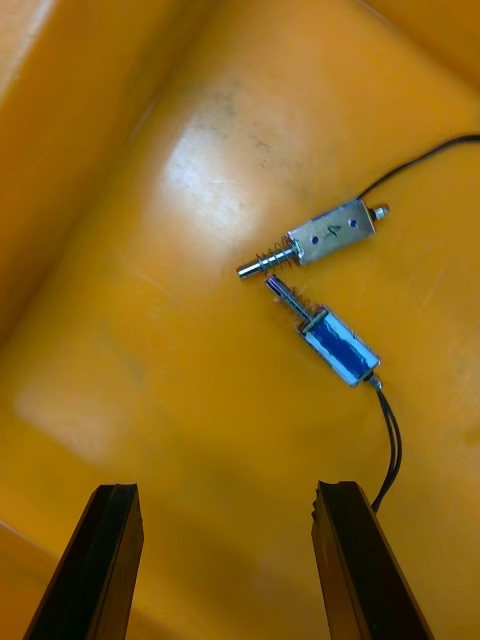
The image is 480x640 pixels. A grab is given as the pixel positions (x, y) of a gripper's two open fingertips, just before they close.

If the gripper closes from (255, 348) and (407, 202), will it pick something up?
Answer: Yes

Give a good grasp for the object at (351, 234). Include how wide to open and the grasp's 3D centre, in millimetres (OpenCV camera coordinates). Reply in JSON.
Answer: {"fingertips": [[252, 345], [412, 208]], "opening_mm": 83, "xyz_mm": [40, -13, 156]}

